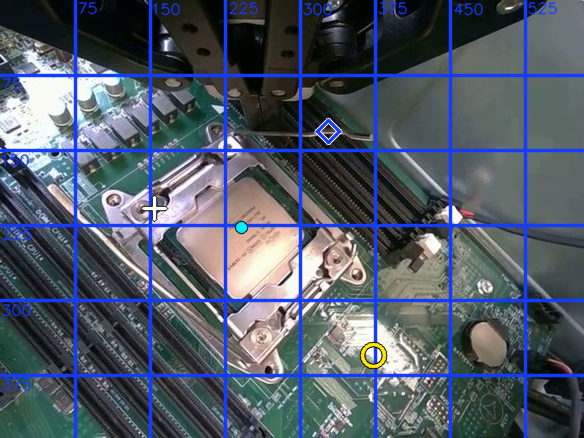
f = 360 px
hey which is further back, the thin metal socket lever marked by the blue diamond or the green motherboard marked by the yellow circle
The more distant is the thin metal socket lever.
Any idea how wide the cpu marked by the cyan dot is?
Something like 4.3 cm.
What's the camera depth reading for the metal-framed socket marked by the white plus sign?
Around 14.8 cm.
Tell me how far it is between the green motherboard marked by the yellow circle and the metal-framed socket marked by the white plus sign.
Looks like 11.3 cm.
